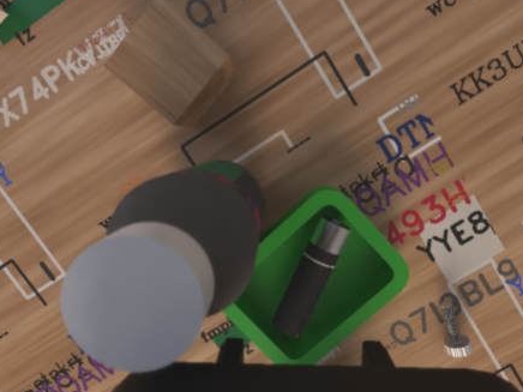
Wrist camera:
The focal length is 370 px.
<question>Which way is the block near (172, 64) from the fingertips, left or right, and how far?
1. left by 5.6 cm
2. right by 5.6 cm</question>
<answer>1</answer>
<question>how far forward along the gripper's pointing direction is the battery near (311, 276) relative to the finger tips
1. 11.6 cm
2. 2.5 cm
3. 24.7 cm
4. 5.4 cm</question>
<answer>4</answer>
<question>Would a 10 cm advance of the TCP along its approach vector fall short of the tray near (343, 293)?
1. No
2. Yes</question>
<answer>1</answer>
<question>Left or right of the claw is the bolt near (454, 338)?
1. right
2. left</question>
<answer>1</answer>
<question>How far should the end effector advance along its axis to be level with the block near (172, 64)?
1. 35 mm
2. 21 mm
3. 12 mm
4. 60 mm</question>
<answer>1</answer>
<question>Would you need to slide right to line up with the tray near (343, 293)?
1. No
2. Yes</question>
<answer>2</answer>
